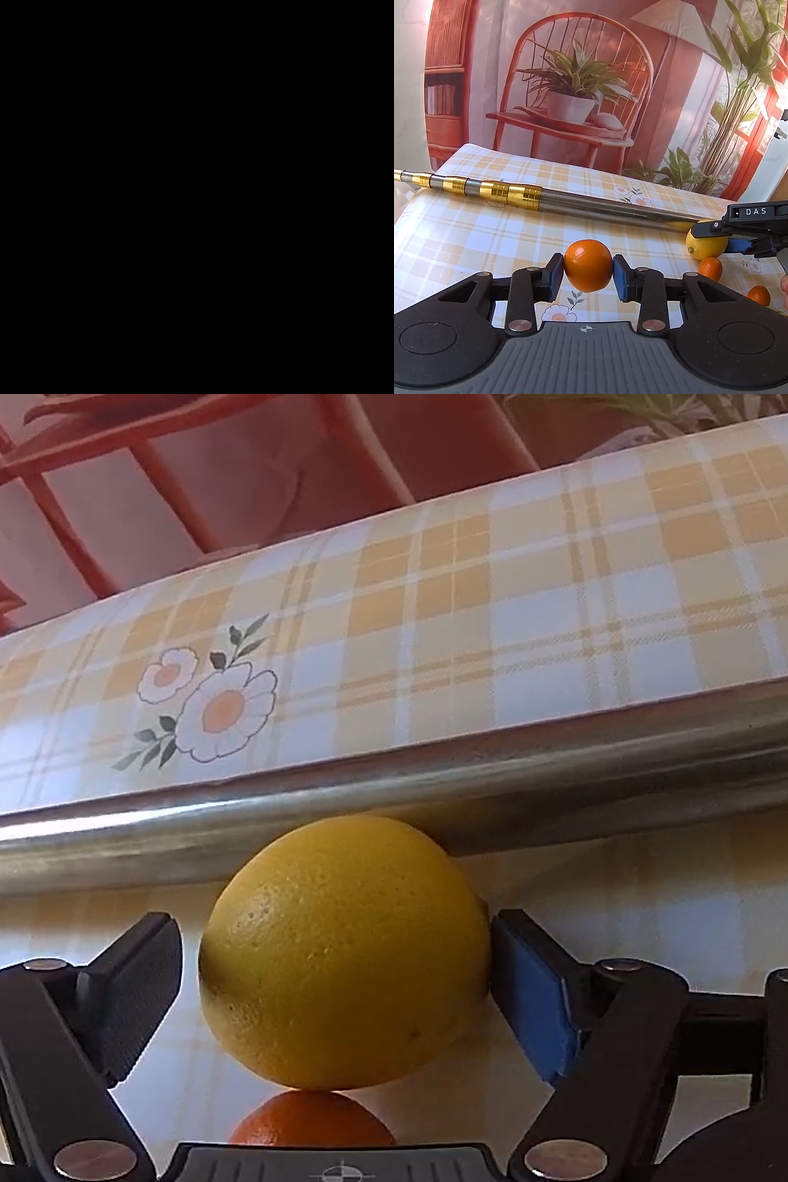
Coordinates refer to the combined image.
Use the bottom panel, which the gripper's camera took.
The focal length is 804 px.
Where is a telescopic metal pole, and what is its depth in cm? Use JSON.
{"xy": [477, 805], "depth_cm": 17.3}
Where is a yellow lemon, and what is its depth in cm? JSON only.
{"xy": [344, 949], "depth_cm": 12.5}
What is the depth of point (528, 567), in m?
0.241
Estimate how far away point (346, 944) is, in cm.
12.5
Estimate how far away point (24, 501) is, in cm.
68.8
